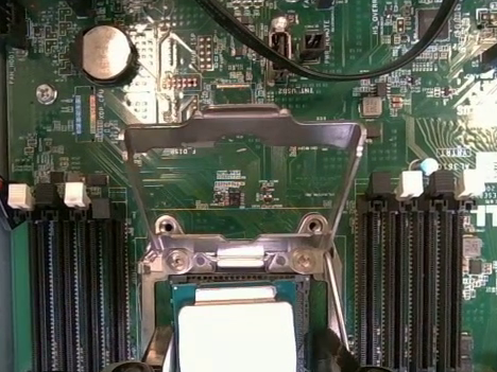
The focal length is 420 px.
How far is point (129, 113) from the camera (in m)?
0.162
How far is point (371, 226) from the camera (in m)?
0.155
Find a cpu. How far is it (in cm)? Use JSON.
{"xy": [236, 360], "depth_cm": 15.1}
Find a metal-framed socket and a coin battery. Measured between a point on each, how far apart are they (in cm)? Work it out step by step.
Metal-framed socket: at (234, 257), depth ≈ 15.4 cm
Coin battery: at (107, 53), depth ≈ 15.7 cm
Gap across the image ≈ 9.0 cm
Depth gap = 15.7 - 15.4 = 0.3 cm
Total distance = √(gap across the image² + depth gap²) = √(9.0² + 0.3²) = 9.0 cm
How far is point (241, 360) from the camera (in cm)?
15.1
